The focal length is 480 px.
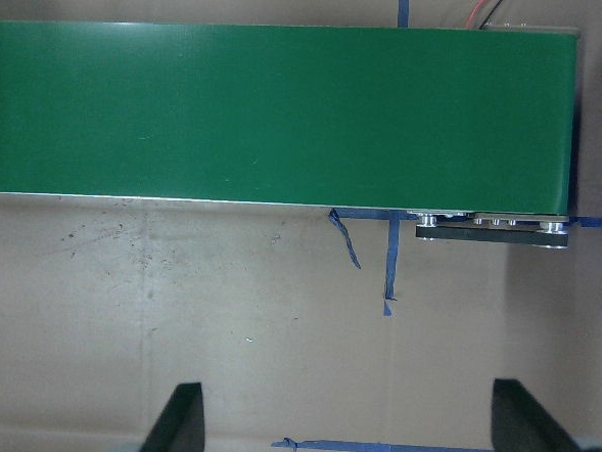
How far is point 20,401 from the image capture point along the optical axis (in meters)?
0.511

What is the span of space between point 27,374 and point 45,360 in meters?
0.026

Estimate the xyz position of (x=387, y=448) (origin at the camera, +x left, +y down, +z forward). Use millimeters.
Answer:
(-89, 228, 487)

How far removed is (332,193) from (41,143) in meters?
0.258

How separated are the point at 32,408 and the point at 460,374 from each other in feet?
1.476

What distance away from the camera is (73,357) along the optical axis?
0.504 metres

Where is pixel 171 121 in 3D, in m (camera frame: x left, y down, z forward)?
(0.112, -0.090, 0.411)

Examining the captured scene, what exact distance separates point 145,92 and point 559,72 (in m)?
0.349

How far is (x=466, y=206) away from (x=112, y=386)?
0.398 m

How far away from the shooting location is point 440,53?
39.3cm

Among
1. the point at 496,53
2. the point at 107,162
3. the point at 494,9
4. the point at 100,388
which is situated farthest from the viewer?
the point at 100,388

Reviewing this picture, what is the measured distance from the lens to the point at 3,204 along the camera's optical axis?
0.498m

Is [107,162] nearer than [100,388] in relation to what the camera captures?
Yes

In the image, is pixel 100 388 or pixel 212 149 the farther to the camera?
pixel 100 388

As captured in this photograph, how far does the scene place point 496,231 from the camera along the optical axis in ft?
1.323

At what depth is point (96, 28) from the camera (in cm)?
41.0

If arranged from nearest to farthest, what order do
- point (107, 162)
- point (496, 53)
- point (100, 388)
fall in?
point (496, 53)
point (107, 162)
point (100, 388)

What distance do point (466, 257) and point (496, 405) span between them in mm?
348

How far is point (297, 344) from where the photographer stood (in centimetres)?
48.8

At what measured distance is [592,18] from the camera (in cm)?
44.9

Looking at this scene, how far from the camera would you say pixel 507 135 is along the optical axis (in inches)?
15.49

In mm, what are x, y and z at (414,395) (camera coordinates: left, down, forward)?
(-115, 172, 483)

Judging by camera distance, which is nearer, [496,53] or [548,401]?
[496,53]
